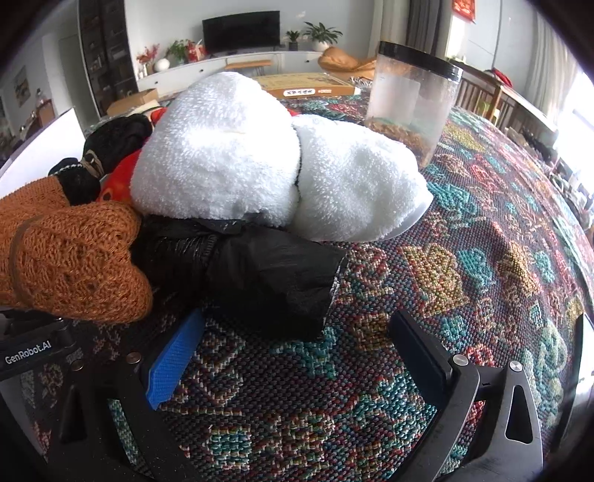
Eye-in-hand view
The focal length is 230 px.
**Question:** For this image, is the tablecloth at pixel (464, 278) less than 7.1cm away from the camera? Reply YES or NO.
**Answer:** NO.

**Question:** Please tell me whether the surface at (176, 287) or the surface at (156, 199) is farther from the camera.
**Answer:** The surface at (176, 287).

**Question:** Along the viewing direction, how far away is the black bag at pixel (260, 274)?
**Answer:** About 8.5cm.

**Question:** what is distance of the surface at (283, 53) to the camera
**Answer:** About 185.7cm.

